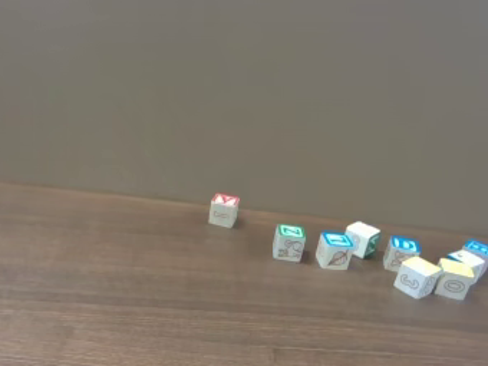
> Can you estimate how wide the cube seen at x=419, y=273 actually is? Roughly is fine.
39 millimeters
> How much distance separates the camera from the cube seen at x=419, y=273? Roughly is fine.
474 millimeters
